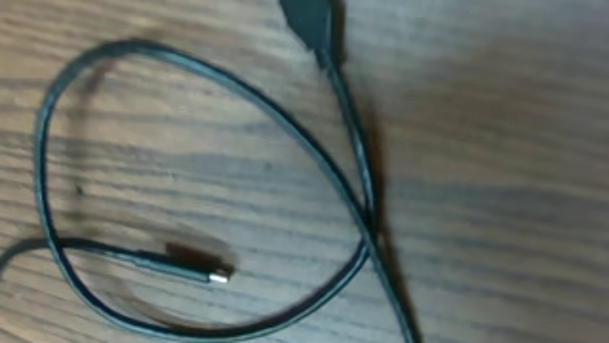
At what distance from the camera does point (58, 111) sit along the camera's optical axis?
0.756 feet

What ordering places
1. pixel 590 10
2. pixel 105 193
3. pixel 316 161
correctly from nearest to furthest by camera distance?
pixel 590 10
pixel 316 161
pixel 105 193

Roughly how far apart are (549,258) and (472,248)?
0.022 metres

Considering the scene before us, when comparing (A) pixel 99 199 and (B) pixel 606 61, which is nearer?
(B) pixel 606 61

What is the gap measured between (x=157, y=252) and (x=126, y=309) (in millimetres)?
32

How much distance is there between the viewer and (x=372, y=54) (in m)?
0.199

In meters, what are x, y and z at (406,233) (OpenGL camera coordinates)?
(0.033, -0.021, -0.211)

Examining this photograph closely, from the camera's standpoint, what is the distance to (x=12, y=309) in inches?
10.32

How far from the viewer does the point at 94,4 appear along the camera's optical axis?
0.216 metres

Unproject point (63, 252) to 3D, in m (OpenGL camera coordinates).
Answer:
(-0.099, -0.033, -0.242)

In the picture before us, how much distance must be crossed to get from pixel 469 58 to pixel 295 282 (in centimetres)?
9.6

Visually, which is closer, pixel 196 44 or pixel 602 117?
pixel 602 117

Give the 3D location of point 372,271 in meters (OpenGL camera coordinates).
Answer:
(0.022, -0.034, -0.217)

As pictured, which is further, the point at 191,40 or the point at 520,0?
the point at 191,40

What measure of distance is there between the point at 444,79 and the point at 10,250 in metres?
0.189

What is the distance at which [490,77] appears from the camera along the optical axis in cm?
19.3

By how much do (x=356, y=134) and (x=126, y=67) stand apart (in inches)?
3.42

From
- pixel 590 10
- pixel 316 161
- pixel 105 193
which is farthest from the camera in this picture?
pixel 105 193

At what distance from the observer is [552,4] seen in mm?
184

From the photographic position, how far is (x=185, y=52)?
213 millimetres

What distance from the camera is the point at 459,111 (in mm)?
197

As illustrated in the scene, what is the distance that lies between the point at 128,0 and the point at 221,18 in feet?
0.117

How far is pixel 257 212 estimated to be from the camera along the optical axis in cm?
22.2
